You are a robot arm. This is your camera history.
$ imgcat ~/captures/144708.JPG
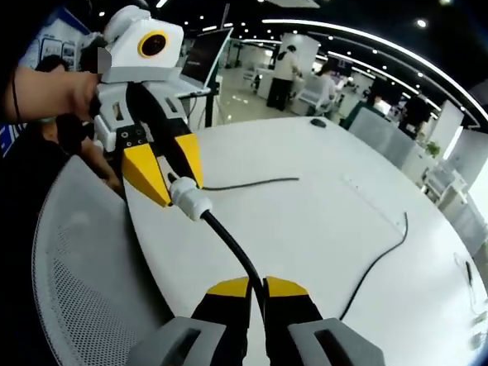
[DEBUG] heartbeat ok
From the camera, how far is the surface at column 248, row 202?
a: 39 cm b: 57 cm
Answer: a
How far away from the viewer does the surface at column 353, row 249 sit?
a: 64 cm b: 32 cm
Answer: b
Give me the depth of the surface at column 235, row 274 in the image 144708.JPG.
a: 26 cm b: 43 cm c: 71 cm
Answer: a
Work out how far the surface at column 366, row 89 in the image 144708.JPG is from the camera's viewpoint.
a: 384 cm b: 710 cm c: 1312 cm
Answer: a
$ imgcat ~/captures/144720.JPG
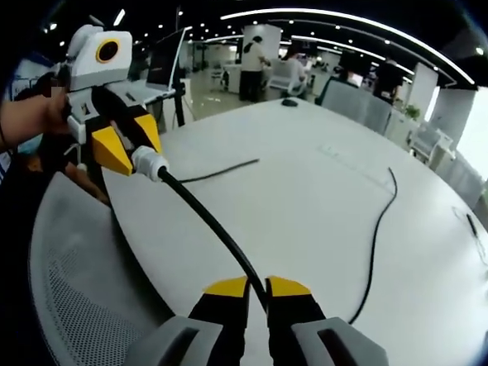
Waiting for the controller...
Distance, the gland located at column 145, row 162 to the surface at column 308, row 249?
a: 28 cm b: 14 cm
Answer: a
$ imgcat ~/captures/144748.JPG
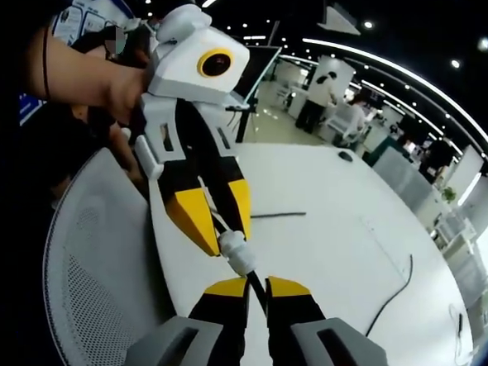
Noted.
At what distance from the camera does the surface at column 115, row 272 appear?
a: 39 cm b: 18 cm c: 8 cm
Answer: b
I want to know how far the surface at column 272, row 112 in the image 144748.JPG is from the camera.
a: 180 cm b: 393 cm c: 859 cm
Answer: b
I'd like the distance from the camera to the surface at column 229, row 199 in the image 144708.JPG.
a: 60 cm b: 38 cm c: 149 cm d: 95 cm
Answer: b
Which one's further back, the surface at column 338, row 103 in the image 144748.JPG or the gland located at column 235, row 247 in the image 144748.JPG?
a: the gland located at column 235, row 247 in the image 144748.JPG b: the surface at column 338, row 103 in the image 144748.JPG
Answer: b
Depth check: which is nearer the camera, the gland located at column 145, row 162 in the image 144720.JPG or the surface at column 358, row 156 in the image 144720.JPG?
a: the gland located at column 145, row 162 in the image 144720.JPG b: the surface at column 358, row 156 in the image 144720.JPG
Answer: a
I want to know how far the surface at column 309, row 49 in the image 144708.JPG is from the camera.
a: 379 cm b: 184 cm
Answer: a
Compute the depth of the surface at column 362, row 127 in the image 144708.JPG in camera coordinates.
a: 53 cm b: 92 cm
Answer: b
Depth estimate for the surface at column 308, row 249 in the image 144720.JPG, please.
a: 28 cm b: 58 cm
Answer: a
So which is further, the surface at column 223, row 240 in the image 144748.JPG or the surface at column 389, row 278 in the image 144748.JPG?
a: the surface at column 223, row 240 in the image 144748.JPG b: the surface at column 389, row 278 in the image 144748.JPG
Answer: b
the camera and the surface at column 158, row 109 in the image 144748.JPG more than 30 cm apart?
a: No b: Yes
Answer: a
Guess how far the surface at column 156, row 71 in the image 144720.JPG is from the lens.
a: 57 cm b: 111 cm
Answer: a
